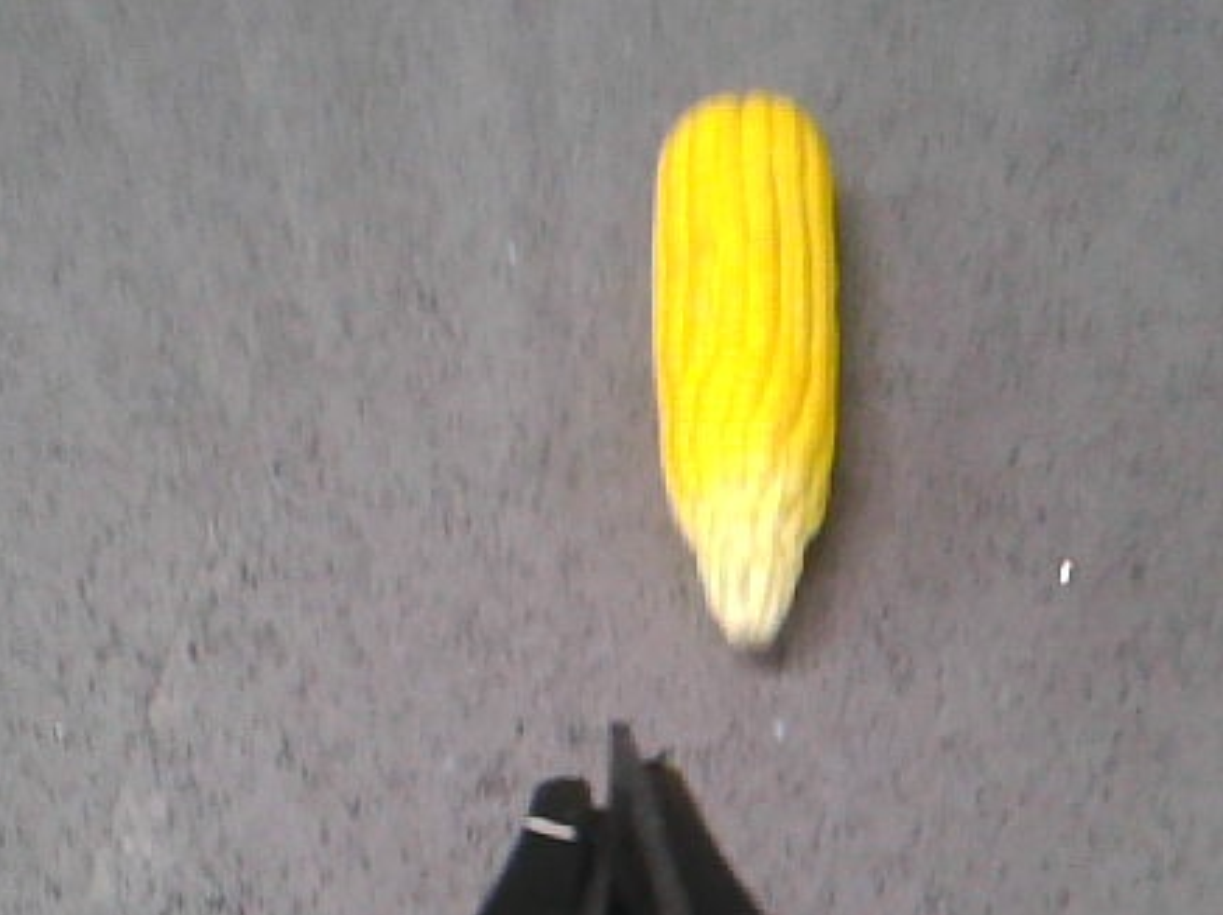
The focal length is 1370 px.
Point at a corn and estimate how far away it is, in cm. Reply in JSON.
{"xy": [745, 200], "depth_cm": 37.2}
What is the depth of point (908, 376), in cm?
39.1
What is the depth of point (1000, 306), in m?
0.409
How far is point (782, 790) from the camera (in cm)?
31.1
